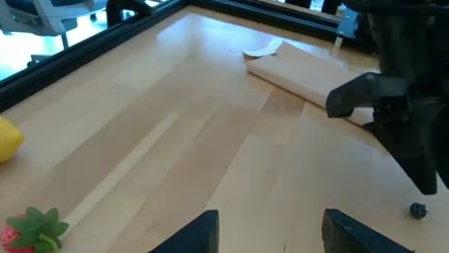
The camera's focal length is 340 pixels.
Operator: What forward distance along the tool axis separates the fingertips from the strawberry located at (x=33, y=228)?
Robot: 3.8 in.
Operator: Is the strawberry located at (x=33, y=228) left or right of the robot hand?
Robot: Left.
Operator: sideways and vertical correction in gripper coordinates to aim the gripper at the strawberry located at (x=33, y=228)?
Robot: Left: 5.7 in, down: 2.3 in.
